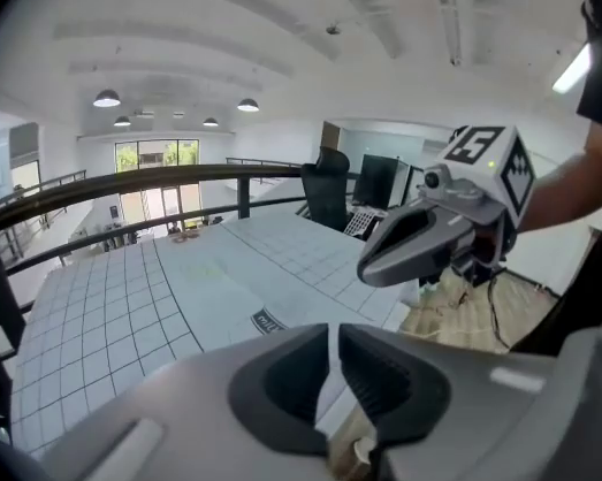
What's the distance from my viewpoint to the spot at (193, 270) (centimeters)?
Roughly 47.4 centimeters.
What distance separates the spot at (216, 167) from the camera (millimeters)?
Estimated at 764 millimeters.
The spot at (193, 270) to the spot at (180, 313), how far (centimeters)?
Roughly 16.1 centimeters in a straight line.
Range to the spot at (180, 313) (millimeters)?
About 337 millimeters.
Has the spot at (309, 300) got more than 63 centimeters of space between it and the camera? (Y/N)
N
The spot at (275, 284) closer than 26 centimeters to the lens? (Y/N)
N
